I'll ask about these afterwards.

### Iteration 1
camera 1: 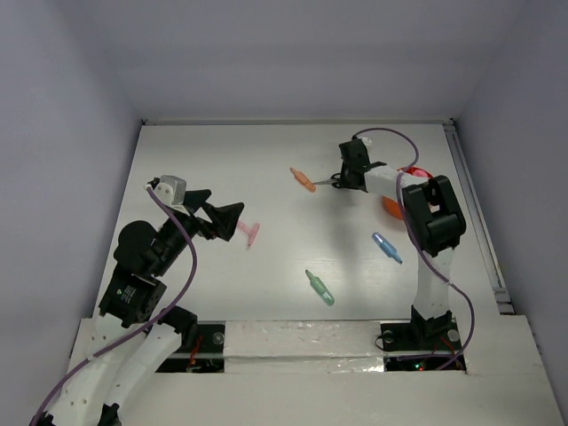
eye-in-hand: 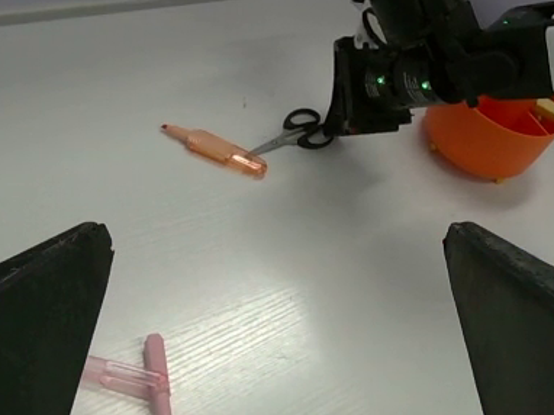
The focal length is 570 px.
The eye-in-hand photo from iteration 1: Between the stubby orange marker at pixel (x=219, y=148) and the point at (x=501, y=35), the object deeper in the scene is the stubby orange marker at pixel (x=219, y=148).
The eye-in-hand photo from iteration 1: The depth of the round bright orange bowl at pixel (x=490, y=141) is twenty-four inches.

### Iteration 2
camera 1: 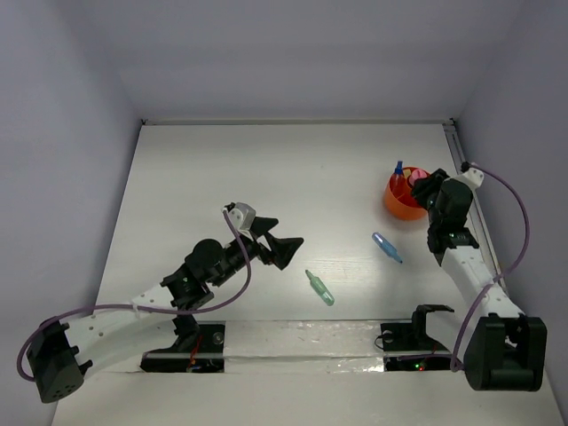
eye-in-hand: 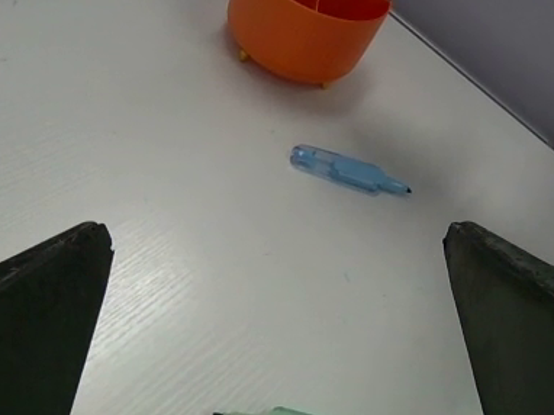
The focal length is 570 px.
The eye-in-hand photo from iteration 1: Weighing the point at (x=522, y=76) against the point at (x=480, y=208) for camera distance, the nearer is the point at (x=522, y=76).

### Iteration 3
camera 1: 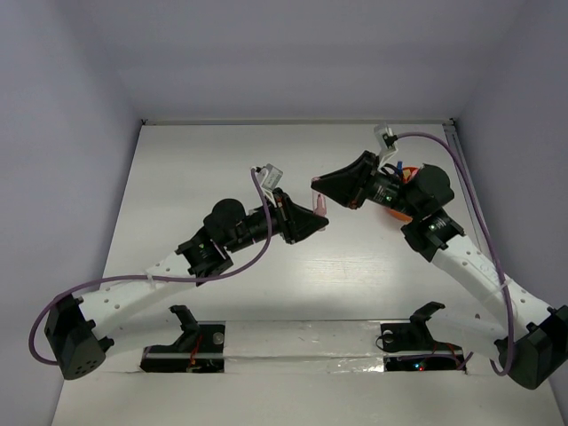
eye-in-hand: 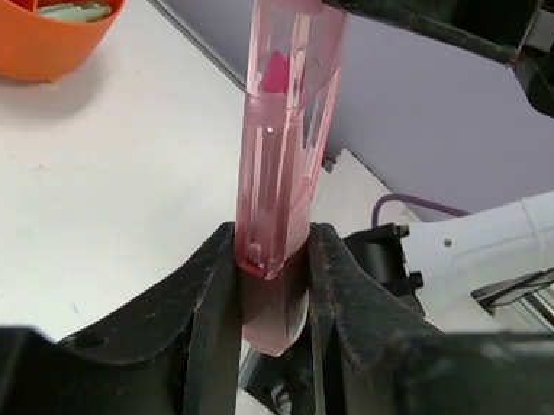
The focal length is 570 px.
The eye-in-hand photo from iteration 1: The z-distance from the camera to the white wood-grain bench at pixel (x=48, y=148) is twenty-one inches.
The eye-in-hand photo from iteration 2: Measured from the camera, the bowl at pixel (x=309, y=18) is nineteen inches away.
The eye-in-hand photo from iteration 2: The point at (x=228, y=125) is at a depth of nineteen inches.
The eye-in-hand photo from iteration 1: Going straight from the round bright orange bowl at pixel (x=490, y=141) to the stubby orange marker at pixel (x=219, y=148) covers twelve inches.
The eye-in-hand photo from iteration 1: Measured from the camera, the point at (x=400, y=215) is twenty-four inches away.
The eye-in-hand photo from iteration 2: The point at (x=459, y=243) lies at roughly six inches from the camera.
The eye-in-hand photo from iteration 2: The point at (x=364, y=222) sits nineteen inches from the camera.
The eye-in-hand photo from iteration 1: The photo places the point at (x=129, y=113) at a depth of twenty-three inches.
